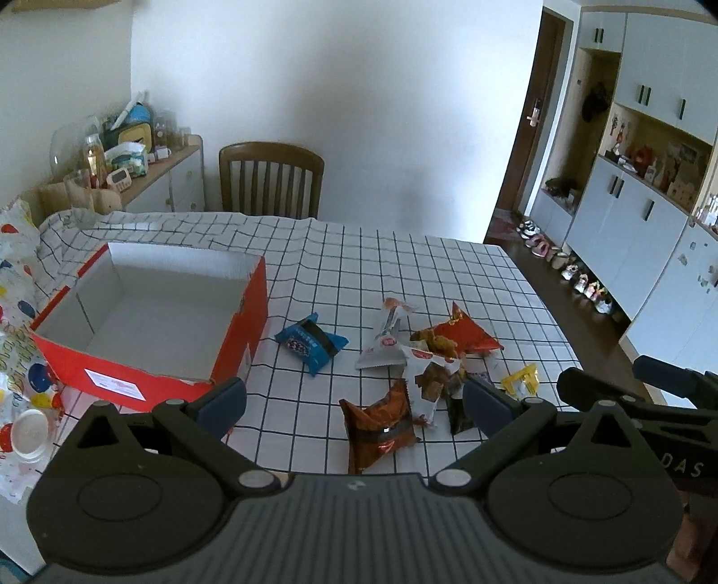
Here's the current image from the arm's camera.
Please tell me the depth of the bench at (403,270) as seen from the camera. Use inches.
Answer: 25.2 in
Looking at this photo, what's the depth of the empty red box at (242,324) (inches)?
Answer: 14.4 in
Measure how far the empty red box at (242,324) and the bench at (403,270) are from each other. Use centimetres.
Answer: 36.2 cm
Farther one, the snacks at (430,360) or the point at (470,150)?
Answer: The point at (470,150)
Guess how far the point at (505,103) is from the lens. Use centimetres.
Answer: 108.2 cm
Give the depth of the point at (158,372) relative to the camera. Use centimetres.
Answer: 38.2 cm
